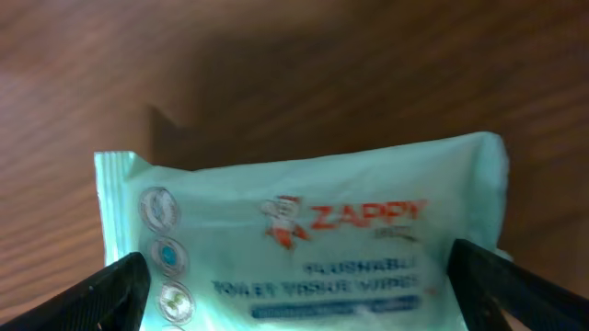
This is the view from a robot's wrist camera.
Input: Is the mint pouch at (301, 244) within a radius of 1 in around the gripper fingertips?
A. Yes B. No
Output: A. Yes
